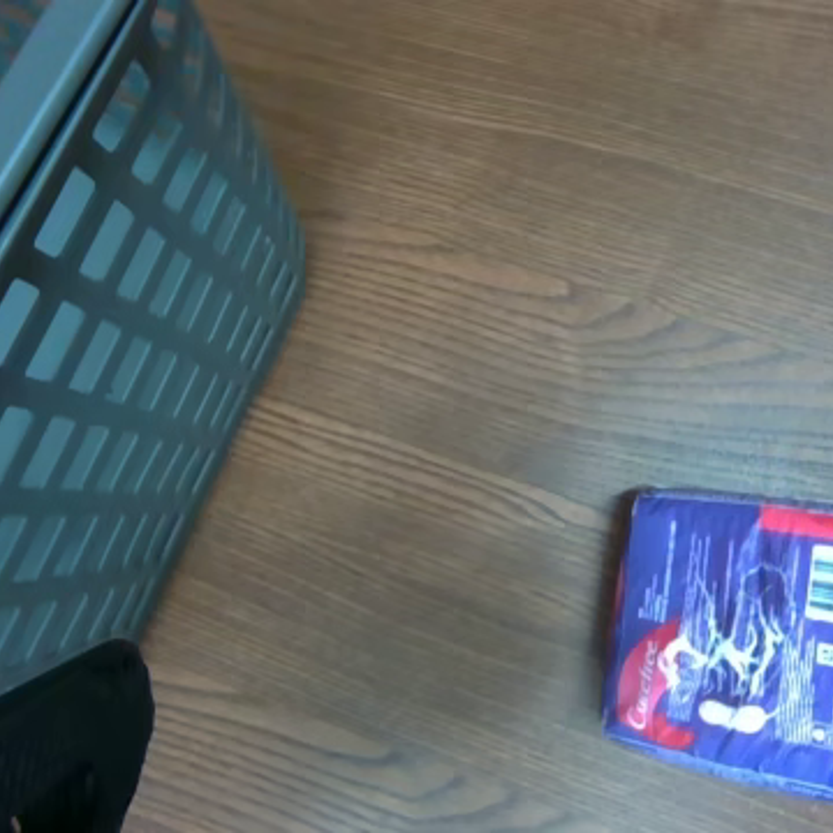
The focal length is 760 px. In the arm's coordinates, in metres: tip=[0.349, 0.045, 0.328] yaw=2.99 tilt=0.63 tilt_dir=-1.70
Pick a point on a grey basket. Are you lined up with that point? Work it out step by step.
Grey basket: at (47, 251)
Spot straight below the gripper: (535, 582)
Gap right in the picture ~ -0.144 m
Gap up in the picture ~ 0.101 m
Picture right, in the arm's axes = (cos(yaw), sin(yaw)) = (cos(2.99), sin(2.99)) = (-0.989, 0.151)
Picture up, in the arm's axes = (-sin(yaw), cos(yaw)) = (-0.151, -0.989)
Move = gap right * picture right + gap up * picture up = -0.144 * (-0.989, 0.151) + 0.101 * (-0.151, -0.989) = (0.127, -0.122) m
Target = tip + move = (0.349, 0.045) + (0.127, -0.122) = (0.476, -0.077) m
Distance to move = sqrt(0.127**2 + (-0.122)**2) = 0.176 m
Lined up (within 0.02 m)? 0.176 >= 0.02, so no
